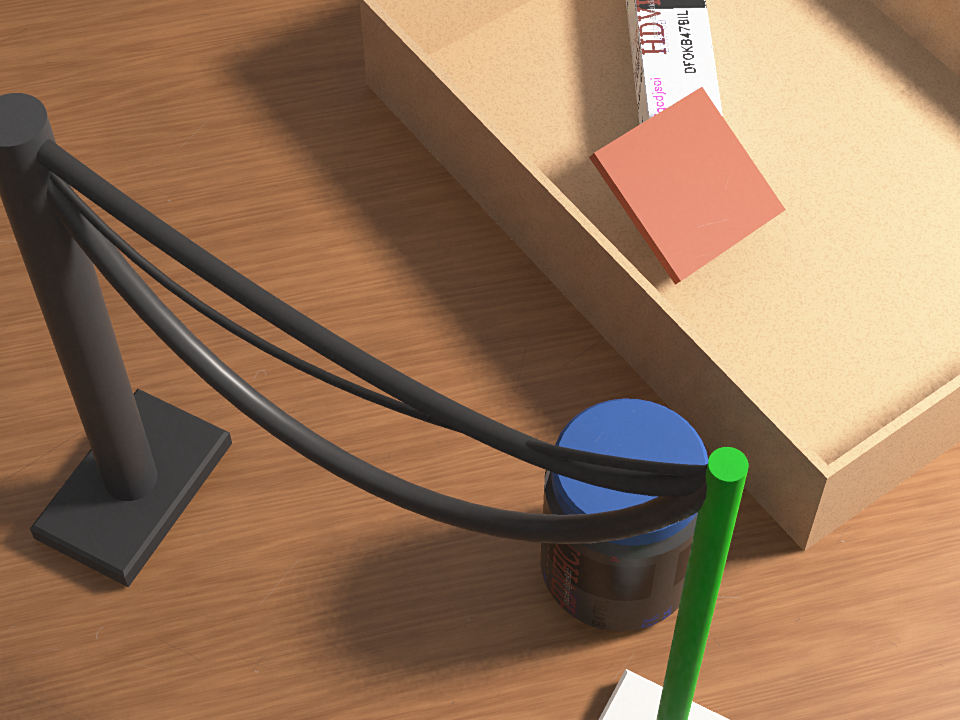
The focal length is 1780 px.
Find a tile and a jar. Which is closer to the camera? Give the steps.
Tile: at (687, 184), depth: about 98.1 cm
Jar: at (630, 566), depth: about 82.7 cm
Comparison: 82.7 < 98.1
Closer to the camera: jar
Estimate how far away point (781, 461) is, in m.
0.885
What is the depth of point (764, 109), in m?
1.079
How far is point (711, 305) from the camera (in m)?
0.999
